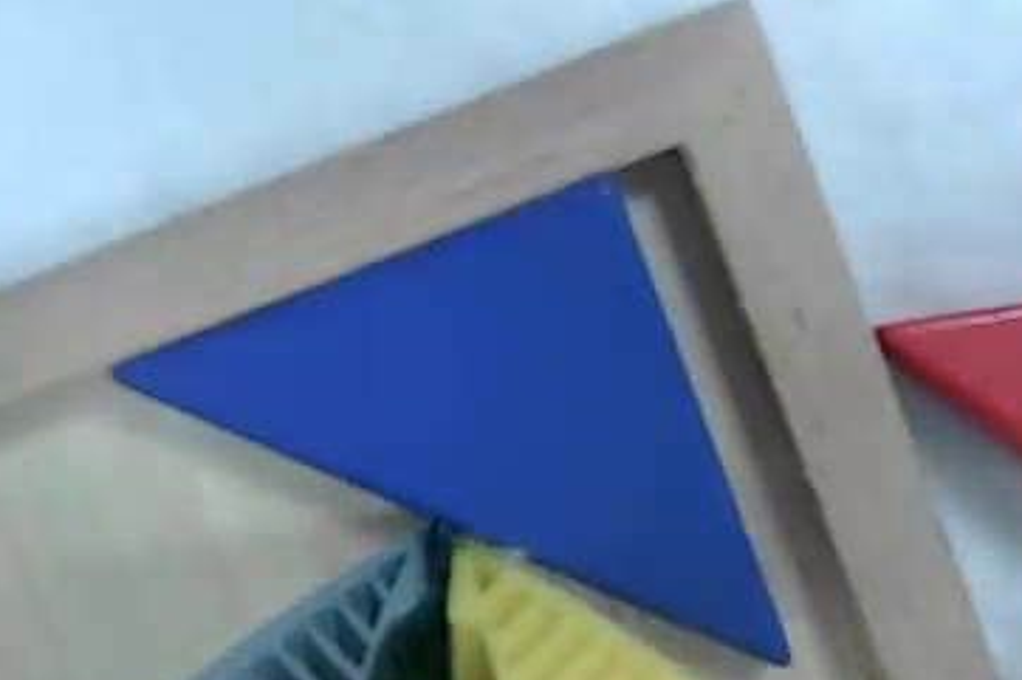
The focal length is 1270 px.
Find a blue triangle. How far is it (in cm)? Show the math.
Position in the image: (492, 379)
Endpoints: (449, 519), (595, 183)
Apparent size = √((595 - 449)² + (519 - 183)²) = 366 px
Real size ≈ 3.4 cm
Distance = focal length · real size / apparent size = 1270 · 3.4 / 366 = 11.8 cm
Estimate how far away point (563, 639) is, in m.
0.107
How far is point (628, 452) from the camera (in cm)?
11.6
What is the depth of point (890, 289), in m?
0.119
